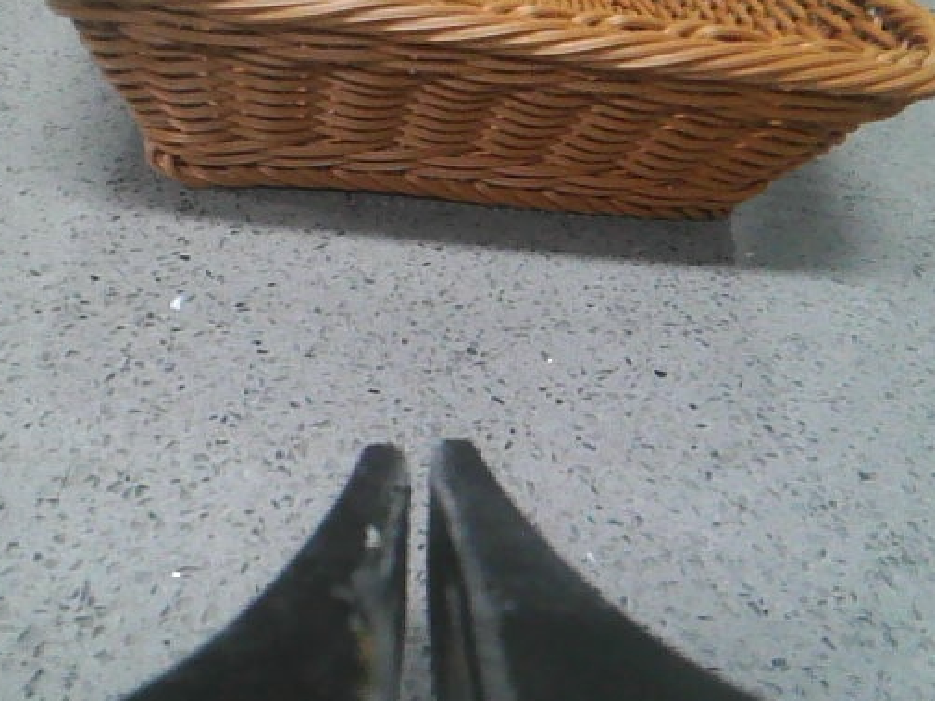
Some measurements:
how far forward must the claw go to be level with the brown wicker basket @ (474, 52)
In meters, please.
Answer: 0.111
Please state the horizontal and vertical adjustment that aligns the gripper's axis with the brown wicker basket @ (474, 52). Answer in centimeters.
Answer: right by 1.5 / up by 5.1
